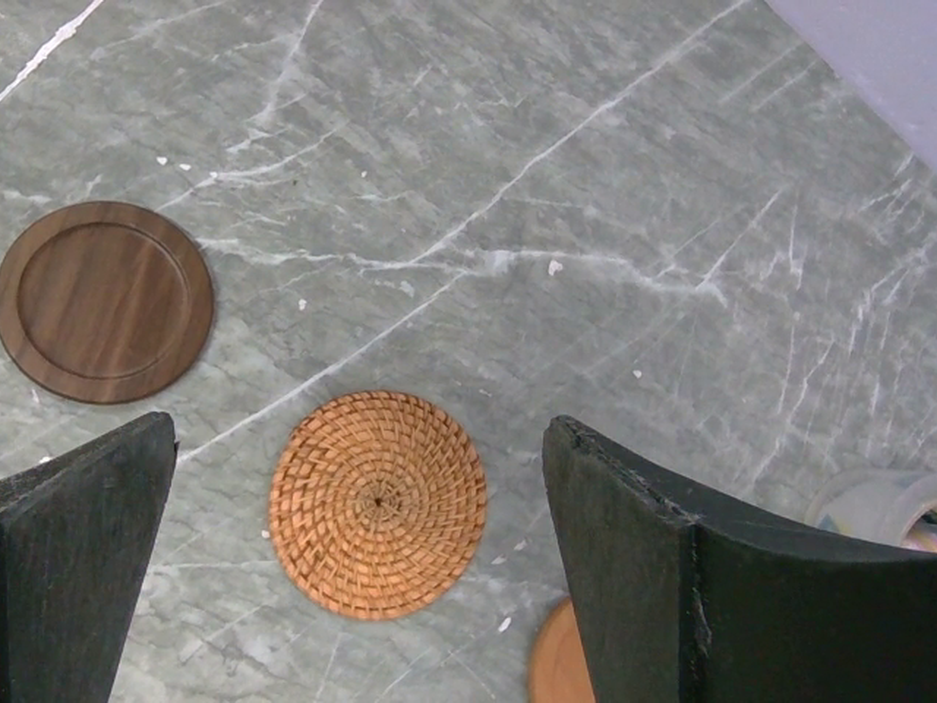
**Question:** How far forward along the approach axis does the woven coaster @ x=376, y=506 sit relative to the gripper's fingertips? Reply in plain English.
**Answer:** Looks like 6 cm.

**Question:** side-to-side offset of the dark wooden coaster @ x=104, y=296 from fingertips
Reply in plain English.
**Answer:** 12 cm left, more or less.

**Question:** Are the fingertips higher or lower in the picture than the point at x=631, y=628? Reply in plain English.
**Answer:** In the picture, the fingertips appear higher than the point at x=631, y=628.

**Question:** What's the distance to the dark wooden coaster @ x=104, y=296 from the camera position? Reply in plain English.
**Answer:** Roughly 28 cm.

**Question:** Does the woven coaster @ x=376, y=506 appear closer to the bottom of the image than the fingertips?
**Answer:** Yes.

